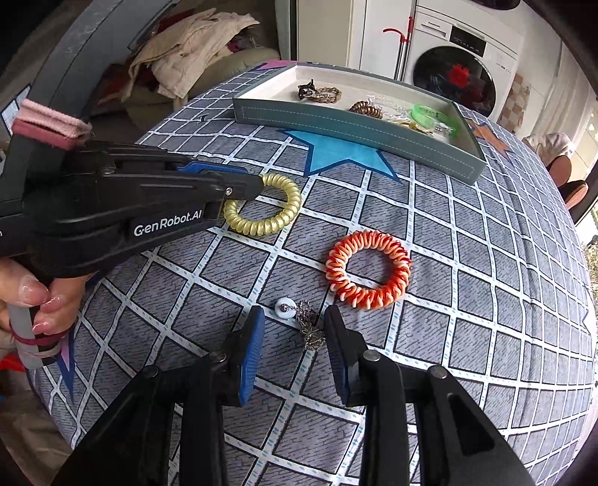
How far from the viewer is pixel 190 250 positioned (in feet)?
0.498

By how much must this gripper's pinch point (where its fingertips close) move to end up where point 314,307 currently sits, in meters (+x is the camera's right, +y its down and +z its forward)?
(0.011, -0.006, 0.002)

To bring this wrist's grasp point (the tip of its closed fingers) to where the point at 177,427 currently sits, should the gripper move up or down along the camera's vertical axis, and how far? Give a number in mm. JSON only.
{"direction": "down", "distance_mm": 61}

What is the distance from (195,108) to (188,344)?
0.350 meters

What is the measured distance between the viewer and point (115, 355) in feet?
0.364

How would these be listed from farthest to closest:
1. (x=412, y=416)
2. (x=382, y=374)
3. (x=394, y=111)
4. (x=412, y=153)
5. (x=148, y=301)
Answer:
(x=394, y=111) → (x=412, y=153) → (x=148, y=301) → (x=412, y=416) → (x=382, y=374)

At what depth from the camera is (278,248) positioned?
0.495ft

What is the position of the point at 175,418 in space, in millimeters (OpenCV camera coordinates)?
(-68, 93, 94)

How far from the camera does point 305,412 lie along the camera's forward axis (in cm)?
10.0

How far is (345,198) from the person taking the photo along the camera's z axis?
17.4 cm

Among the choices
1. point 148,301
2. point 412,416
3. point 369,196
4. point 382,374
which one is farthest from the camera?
point 369,196

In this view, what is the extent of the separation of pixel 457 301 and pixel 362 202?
10.4 centimetres

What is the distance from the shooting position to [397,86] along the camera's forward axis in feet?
0.917

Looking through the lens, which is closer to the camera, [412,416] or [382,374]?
[382,374]

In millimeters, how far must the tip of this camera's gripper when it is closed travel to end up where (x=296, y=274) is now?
27

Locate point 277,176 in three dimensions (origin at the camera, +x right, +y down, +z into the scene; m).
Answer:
(-0.011, -0.059, 0.165)

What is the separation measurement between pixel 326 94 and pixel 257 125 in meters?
0.121

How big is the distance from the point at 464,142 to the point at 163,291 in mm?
365

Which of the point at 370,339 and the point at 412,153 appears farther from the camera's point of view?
the point at 412,153

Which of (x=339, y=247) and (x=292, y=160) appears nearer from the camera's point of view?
(x=339, y=247)

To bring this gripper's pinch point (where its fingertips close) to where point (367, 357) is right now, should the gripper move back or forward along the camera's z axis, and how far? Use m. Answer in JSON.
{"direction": "back", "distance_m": 0.053}

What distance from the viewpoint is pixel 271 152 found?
0.676ft

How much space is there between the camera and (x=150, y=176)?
76 millimetres

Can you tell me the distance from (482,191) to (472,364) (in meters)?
0.189

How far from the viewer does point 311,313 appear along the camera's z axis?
0.129 m

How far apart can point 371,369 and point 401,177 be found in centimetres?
17.9

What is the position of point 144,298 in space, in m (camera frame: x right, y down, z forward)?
(-0.102, 0.030, 0.133)
